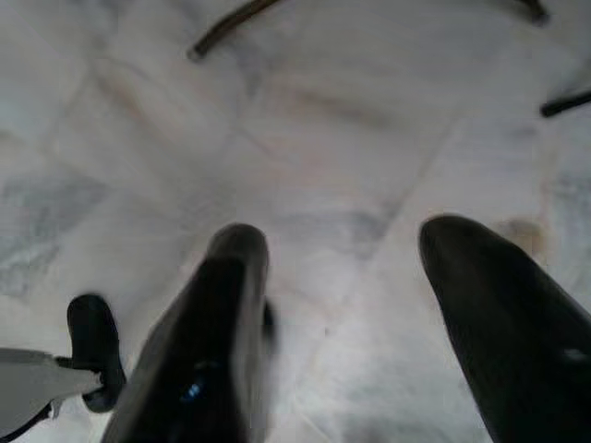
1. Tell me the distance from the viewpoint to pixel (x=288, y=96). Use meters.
Roughly 0.670 meters.
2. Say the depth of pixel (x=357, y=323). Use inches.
Maybe 25.2 inches.
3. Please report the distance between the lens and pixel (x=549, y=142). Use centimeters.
Pixel (x=549, y=142) sits about 68.0 centimeters away.
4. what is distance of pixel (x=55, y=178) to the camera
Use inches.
Looks like 25.7 inches.
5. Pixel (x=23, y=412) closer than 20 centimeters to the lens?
no
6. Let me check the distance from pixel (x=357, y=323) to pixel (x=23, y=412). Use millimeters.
I get 464 millimeters.
